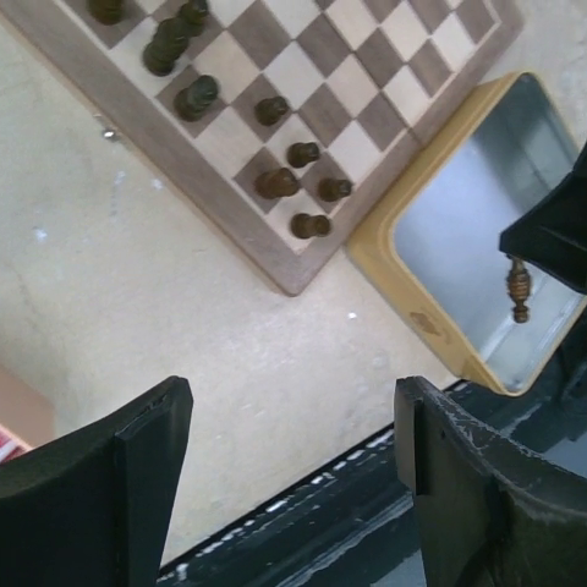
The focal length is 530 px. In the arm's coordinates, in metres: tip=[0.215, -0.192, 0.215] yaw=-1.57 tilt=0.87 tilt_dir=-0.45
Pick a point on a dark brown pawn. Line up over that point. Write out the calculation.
Dark brown pawn: pixel (310, 226)
Spot straight below the gripper: (163, 316)
Error right in the picture ≈ 0.076 m
Error up in the picture ≈ 0.056 m
Picture right, in the arm's axes = (cos(yaw), sin(yaw)) = (cos(-1.57), sin(-1.57)) = (0.001, -1.000)
Picture up, in the arm's axes = (-sin(yaw), cos(yaw)) = (1.000, 0.001)
Move = error right × picture right + error up × picture up = 0.076 × (0.001, -1.000) + 0.056 × (1.000, 0.001) = (0.056, -0.076) m
Target = tip + move = (0.215, -0.192) + (0.056, -0.076) = (0.271, -0.268) m
Distance to move = √(0.056² + (-0.076)²) = 0.094 m
Lined up before the move (within 0.02 m)? 0.094 ≥ 0.02, so no
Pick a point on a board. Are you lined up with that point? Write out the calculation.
Board: pixel (374, 64)
Spot straight below the gripper: (163, 316)
Error right in the picture ≈ 0.133 m
Error up in the picture ≈ 0.167 m
Picture right, in the arm's axes = (cos(yaw), sin(yaw)) = (cos(-1.57), sin(-1.57)) = (0.001, -1.000)
Picture up, in the arm's axes = (-sin(yaw), cos(yaw)) = (1.000, 0.001)
Move = error right × picture right + error up × picture up = 0.133 × (0.001, -1.000) + 0.167 × (1.000, 0.001) = (0.167, -0.133) m
Target = tip + move = (0.215, -0.192) + (0.167, -0.133) = (0.382, -0.325) m
Distance to move = √(0.167² + (-0.133)²) = 0.213 m
Lined up (within 0.02 m)? 0.213 ≥ 0.02, so no
